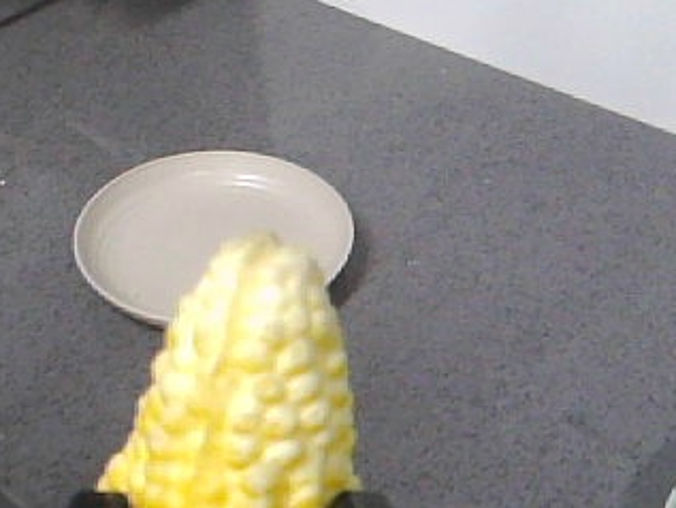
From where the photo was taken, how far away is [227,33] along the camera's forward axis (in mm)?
1026

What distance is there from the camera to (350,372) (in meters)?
0.68

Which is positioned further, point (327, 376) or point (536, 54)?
point (536, 54)

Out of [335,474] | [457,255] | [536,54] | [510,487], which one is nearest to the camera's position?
[335,474]

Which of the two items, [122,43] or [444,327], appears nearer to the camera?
[444,327]

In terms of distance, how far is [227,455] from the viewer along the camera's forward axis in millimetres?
109

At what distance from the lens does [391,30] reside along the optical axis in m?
1.04

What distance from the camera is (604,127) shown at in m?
0.91

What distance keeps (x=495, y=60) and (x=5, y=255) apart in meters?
0.48

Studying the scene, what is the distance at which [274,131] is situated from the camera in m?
0.90

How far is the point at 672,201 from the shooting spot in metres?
0.83

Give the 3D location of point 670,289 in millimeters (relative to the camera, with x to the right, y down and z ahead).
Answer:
(224, 25, 749)

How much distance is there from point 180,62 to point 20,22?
18.0 centimetres

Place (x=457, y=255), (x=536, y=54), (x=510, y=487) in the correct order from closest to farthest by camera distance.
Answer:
(x=510, y=487)
(x=457, y=255)
(x=536, y=54)

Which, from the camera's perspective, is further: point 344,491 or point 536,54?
point 536,54

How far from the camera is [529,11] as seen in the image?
37.23 inches

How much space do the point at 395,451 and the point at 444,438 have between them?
31mm

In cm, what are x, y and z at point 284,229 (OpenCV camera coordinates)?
(-4.0, -1.8, 79.5)

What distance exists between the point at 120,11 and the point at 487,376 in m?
0.58

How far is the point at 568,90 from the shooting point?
0.95 meters

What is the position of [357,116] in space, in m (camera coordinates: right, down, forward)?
(0.016, -0.117, 0.921)

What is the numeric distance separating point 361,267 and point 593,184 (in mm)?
208
